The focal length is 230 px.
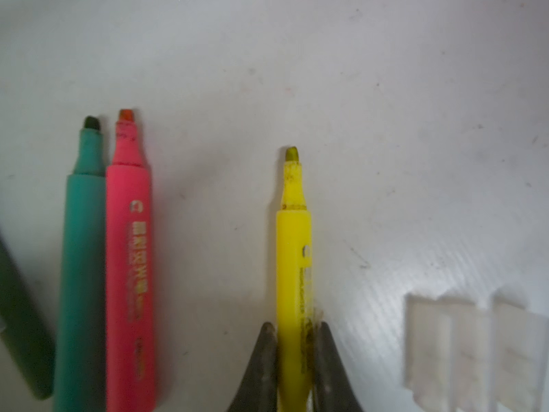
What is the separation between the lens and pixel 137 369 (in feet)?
0.311

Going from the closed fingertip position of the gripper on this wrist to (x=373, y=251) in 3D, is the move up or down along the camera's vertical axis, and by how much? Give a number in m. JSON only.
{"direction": "up", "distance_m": 0.031}

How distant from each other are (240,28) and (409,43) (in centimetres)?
8.0

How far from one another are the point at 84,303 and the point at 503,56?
20.9 cm

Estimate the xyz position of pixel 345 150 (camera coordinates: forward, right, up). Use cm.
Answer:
(10.1, 3.2, 2.3)

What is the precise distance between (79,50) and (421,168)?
166mm

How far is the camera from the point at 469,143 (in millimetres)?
95

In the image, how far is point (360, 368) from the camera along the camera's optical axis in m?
0.094

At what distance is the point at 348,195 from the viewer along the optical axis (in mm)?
99

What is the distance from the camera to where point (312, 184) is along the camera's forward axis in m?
0.101

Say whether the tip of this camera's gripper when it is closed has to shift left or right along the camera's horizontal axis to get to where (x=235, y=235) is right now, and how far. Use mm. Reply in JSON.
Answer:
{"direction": "left", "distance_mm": 26}

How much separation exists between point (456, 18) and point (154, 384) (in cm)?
20.6

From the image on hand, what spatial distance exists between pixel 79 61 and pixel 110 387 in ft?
0.435

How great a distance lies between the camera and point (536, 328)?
8.2 centimetres

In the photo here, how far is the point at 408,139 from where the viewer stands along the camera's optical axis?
0.322 feet

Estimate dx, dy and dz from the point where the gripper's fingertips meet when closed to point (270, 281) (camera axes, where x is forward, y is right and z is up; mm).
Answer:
(5, -10, 19)

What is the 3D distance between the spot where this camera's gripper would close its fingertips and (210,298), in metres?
0.039

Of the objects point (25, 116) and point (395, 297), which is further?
point (25, 116)

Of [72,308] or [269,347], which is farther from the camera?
[72,308]

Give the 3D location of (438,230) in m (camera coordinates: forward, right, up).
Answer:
(0.094, 0.072, -0.010)

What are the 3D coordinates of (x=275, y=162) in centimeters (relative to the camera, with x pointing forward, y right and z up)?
(10.3, 0.1, 1.8)

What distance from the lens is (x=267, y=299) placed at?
100 mm

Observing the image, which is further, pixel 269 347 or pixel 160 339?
pixel 160 339

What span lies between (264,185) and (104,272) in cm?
7.5

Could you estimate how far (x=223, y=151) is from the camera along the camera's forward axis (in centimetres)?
10.6
